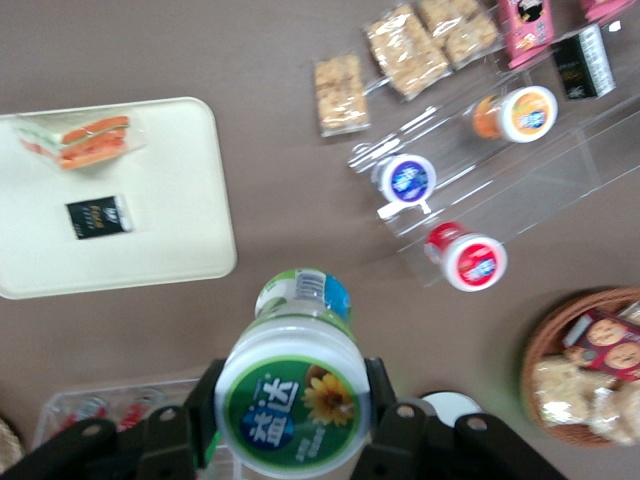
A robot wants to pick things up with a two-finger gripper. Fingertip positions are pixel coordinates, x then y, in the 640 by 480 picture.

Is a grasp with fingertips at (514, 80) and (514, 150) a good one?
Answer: Yes

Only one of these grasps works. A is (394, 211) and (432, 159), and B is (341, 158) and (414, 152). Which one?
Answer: A

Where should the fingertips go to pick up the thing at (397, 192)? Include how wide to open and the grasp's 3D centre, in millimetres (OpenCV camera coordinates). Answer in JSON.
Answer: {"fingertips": [[388, 209], [416, 146]], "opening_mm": 76, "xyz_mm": [88, -70, 437]}

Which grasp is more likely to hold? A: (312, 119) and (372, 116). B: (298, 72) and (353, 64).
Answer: A

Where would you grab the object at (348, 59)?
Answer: [[309, 97], [369, 89]]

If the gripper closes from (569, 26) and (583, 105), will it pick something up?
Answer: Yes

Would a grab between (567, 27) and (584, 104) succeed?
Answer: Yes

